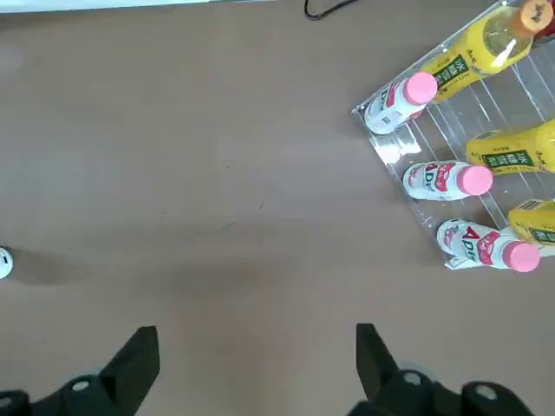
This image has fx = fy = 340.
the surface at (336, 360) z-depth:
65.9cm.
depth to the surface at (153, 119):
62.9cm.
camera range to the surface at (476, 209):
62.0cm.
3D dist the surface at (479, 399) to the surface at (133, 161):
65.6cm.
